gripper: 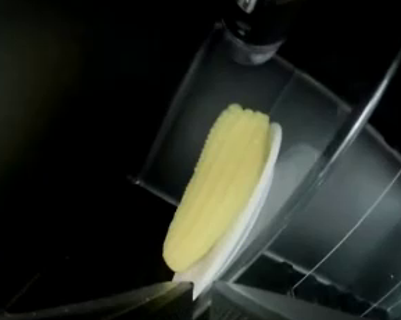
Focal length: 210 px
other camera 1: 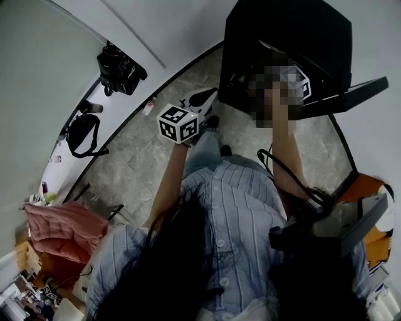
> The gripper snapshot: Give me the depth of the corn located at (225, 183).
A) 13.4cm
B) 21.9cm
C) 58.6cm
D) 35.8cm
A
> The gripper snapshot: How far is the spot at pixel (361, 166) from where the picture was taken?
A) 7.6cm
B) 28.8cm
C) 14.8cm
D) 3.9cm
B
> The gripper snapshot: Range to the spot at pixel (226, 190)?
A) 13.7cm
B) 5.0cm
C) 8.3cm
A
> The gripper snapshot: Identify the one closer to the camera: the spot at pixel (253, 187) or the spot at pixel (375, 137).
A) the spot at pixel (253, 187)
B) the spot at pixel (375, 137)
A
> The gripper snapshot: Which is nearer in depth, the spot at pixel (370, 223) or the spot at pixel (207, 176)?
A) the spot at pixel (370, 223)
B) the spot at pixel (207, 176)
B
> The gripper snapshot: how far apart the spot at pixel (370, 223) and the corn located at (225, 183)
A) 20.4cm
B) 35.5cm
B
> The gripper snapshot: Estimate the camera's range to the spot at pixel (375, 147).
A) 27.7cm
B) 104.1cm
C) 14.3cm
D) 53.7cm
A
